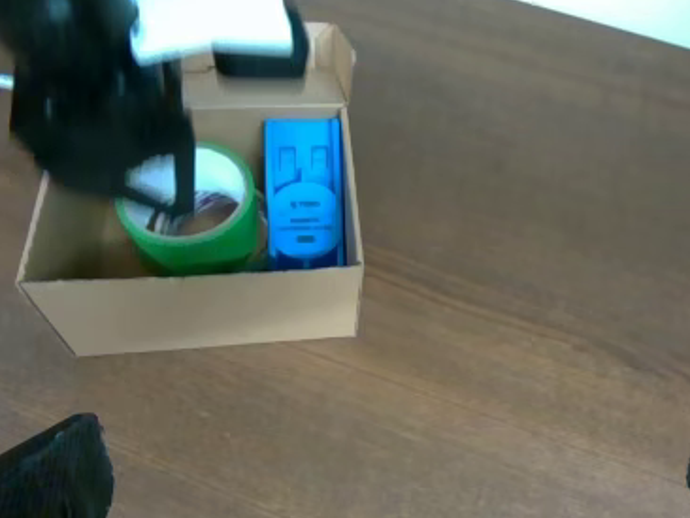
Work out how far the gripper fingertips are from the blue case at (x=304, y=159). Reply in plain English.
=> Straight-line range from the fingertips to the blue case at (x=304, y=159): 355 mm.
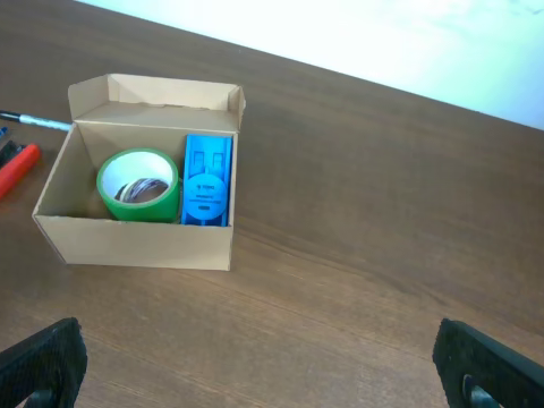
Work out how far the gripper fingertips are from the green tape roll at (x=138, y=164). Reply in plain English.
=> Straight-line range from the fingertips to the green tape roll at (x=138, y=164): 385 mm.
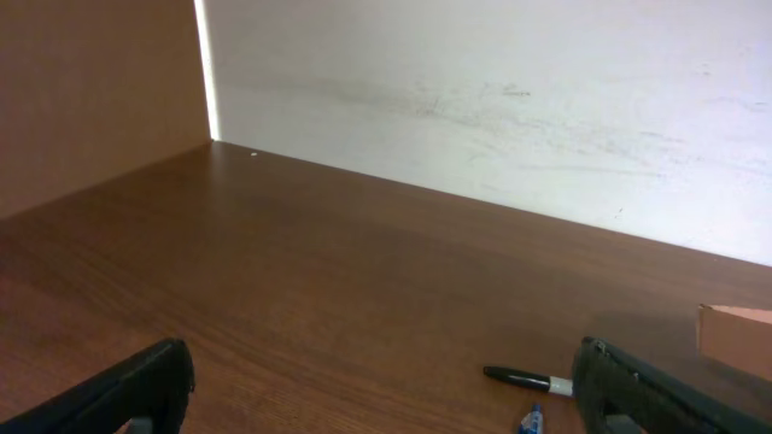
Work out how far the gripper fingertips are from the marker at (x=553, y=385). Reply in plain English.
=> Straight-line range from the fingertips to the marker at (x=553, y=385): 267 mm.
